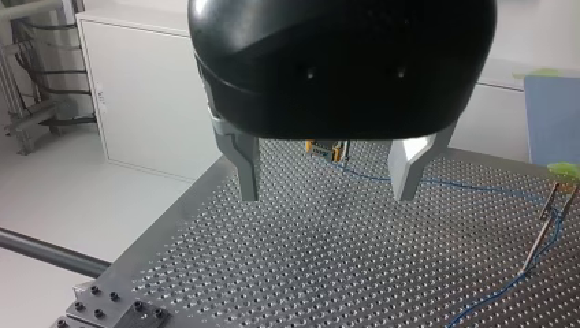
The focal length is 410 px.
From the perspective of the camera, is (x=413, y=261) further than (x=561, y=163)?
No

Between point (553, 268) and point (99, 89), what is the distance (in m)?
1.832

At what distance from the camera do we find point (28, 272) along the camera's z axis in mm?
1548

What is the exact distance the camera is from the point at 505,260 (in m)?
0.680

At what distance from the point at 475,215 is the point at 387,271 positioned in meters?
0.250

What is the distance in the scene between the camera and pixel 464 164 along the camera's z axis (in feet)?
3.087

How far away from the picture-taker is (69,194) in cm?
186.8

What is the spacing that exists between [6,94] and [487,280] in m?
2.234

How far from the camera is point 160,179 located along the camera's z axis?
6.582ft

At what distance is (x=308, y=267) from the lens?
0.634m

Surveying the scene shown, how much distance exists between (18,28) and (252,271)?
1.999m

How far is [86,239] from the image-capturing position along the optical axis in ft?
5.383

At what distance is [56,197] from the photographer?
1.845 meters

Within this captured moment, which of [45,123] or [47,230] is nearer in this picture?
[47,230]

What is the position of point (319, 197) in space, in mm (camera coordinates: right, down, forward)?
(47, 39, 793)

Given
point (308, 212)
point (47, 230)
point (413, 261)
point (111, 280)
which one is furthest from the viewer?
point (47, 230)

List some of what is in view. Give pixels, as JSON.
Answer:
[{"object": "cable", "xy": [438, 182]}, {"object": "clip", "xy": [551, 211]}, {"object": "far-off connector", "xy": [324, 148]}]

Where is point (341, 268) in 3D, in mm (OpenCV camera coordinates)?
(71, 140, 637)
